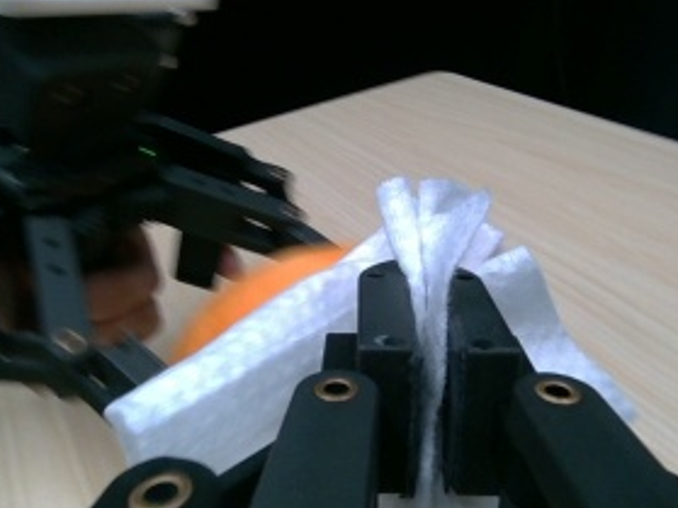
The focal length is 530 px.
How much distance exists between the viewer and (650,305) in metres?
0.293

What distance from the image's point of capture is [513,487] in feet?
0.224

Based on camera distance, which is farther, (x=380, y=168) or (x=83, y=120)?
(x=380, y=168)

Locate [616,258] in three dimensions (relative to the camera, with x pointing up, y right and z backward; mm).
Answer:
(-3, 178, -331)

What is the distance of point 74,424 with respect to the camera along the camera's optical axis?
25.9cm

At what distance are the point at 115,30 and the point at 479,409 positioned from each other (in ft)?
0.528

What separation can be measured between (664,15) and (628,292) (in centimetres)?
140.3

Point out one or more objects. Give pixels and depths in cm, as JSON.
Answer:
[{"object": "folded white wipe", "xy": [249, 363], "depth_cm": 9.9}]

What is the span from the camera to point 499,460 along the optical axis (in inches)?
2.88

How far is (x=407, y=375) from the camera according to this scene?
2.91 inches

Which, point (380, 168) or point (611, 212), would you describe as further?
point (380, 168)

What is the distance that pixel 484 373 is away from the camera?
0.237 ft

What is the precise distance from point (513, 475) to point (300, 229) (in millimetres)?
129

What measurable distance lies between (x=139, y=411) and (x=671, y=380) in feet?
0.826

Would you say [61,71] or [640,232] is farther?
[640,232]

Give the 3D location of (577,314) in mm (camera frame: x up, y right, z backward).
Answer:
(-34, 134, -291)

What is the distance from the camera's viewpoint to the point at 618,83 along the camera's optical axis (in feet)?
4.808

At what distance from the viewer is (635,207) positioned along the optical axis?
0.378 meters
